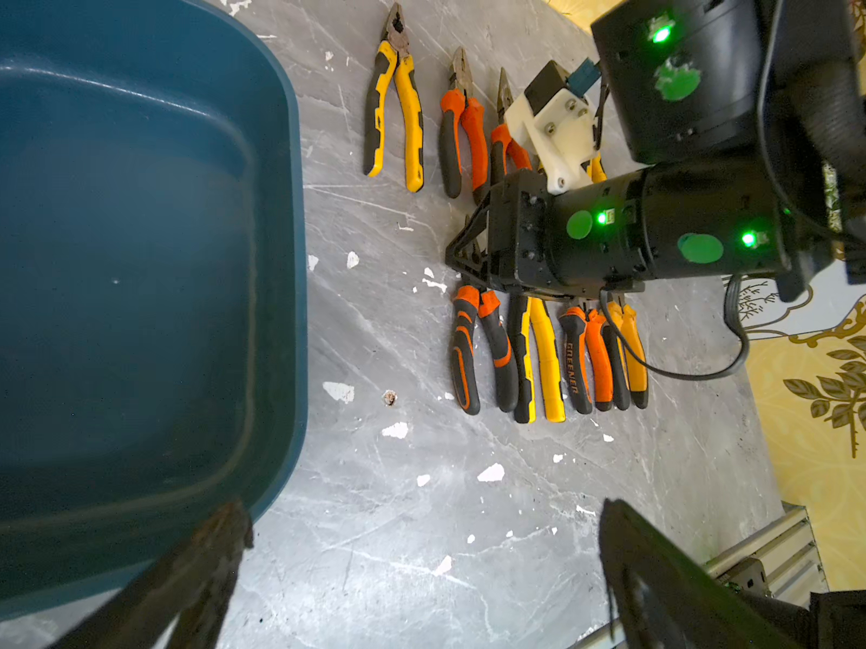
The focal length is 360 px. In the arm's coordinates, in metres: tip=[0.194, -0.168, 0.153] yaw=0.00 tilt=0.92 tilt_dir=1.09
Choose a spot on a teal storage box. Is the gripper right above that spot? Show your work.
Teal storage box: pixel (93, 280)
Spot straight below the gripper: (291, 475)
Error right in the picture ≈ -0.109 m
Error up in the picture ≈ 0.091 m
Picture right, in the arm's axes = (cos(yaw), sin(yaw)) = (cos(0.00), sin(0.00)) = (1.000, 0.000)
Picture up, in the arm's axes = (-sin(yaw), cos(yaw)) = (0.000, 1.000)
Move = error right * picture right + error up * picture up = -0.109 * (1.000, 0.000) + 0.091 * (0.000, 1.000) = (-0.109, 0.091) m
Target = tip + move = (0.194, -0.168) + (-0.109, 0.091) = (0.085, -0.077) m
Length of the move = sqrt((-0.109)^2 + 0.091^2) = 0.142 m
Lined up (within 0.02 m)? 0.142 >= 0.02, so no
